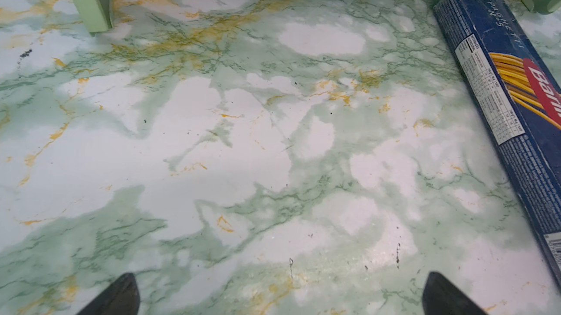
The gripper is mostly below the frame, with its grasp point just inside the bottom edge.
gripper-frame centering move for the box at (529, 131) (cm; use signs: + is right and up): (20.0, -2.4)
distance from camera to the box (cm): 23.2
